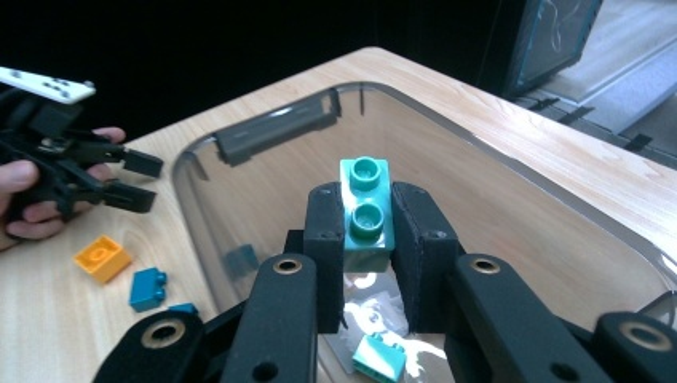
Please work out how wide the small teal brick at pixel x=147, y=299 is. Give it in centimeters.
Around 2.9 cm across.
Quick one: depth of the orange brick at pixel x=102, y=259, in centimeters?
Depth: 30.6 cm.
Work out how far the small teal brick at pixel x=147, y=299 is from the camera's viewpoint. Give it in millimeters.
It's 278 mm away.
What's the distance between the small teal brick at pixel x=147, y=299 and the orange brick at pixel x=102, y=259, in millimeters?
Best guess: 68 mm.
